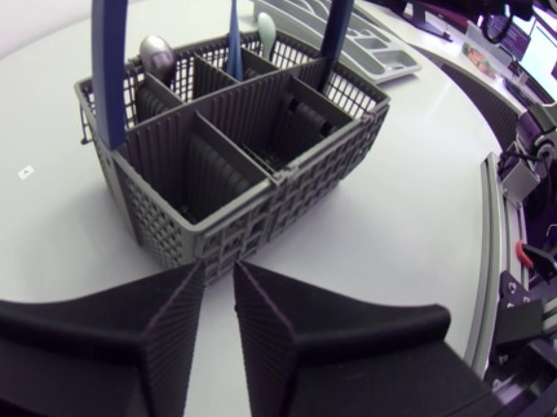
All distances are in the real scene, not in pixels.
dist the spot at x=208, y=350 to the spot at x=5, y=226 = 22.5 centimeters.
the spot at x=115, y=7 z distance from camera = 9.7 centimeters.
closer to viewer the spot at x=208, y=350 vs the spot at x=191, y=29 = The spot at x=208, y=350.
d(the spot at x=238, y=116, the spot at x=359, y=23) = 64.3 centimeters.
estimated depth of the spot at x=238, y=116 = 23.3 centimeters.
